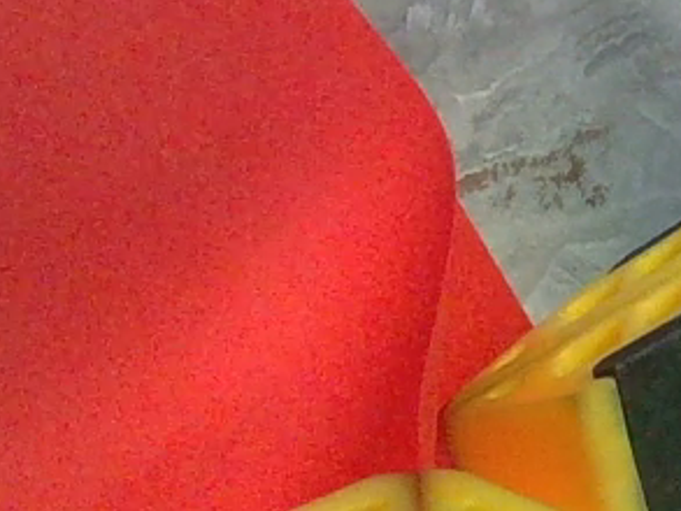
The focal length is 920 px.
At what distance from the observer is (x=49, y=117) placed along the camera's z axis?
117 mm

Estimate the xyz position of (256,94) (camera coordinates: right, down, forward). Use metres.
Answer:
(-0.012, -0.023, 0.129)

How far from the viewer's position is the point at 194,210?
0.413 feet

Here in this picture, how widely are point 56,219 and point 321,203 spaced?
3.7 centimetres

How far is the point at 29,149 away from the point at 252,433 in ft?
0.16

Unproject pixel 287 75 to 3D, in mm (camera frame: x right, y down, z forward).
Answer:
(-8, -26, 131)

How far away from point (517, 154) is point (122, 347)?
0.235 ft

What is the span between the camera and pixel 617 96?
162 millimetres

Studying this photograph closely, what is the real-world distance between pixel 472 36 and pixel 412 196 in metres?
0.03

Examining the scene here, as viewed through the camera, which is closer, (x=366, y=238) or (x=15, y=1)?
(x=15, y=1)

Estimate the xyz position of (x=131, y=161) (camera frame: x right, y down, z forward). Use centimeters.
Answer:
(-2.7, -1.3, 12.1)

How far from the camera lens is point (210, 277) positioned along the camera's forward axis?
0.13m

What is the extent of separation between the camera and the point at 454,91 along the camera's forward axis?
146 mm

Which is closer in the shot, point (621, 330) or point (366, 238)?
point (621, 330)

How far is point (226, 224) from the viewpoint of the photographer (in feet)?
0.42

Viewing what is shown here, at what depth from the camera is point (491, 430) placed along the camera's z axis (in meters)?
0.12

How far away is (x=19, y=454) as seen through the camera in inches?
4.64

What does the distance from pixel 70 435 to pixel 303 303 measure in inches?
1.40

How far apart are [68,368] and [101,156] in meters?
0.03

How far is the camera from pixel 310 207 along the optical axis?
13.4 cm
